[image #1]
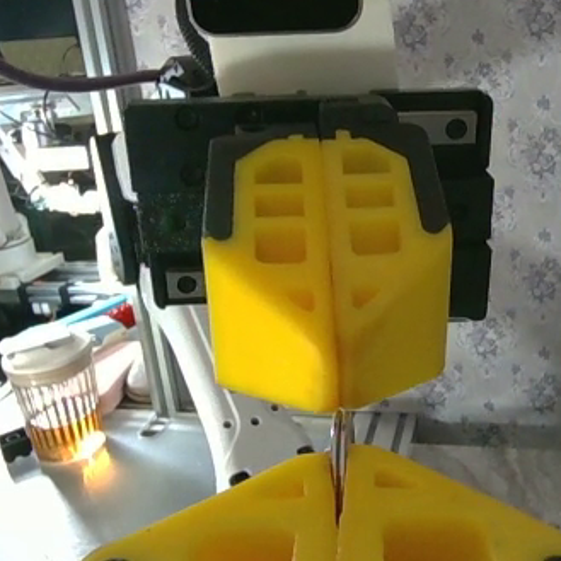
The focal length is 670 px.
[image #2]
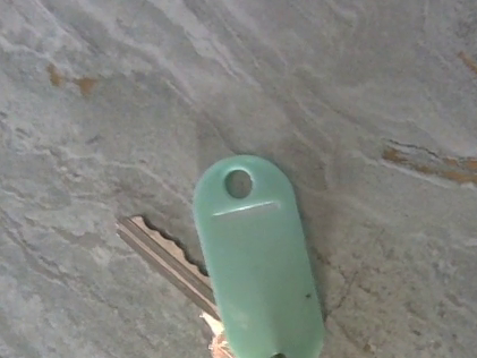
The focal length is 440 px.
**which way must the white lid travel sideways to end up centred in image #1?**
right

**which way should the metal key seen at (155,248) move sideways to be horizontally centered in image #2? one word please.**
right

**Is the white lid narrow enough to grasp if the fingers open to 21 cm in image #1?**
yes

